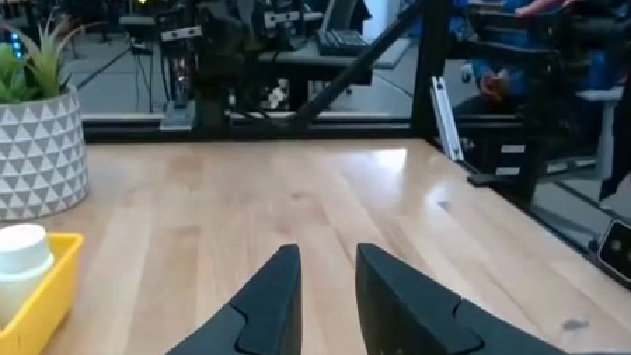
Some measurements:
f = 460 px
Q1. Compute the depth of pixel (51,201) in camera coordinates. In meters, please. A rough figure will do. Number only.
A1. 0.47

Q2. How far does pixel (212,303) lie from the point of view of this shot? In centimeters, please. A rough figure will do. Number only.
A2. 36

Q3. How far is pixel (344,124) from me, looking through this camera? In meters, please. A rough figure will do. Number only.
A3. 0.83

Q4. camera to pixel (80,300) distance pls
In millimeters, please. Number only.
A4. 352

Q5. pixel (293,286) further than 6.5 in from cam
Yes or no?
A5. No

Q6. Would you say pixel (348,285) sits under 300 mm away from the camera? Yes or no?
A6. No

